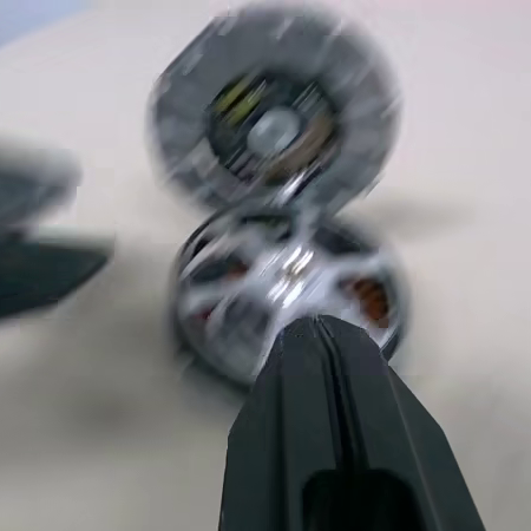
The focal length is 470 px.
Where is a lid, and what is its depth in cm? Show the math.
Location: (277, 106)
Edges: (154, 102), (399, 114)
Size in pixels = sqrt((399 - 154)**2 + (114 - 102)**2) = 245 px
Physical size ~ 9.1 cm
Distance = focal length * physical size / size in pixels = 470 * 9.1 / 245 = 17.5 cm
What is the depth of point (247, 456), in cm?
6.2
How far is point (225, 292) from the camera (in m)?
0.172
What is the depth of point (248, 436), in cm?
6.5
